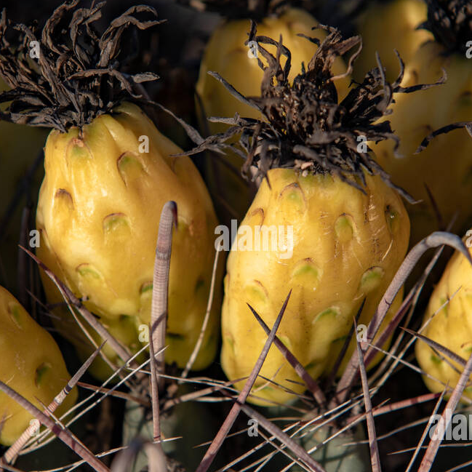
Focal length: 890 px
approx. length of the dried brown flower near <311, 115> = 1.7 in.
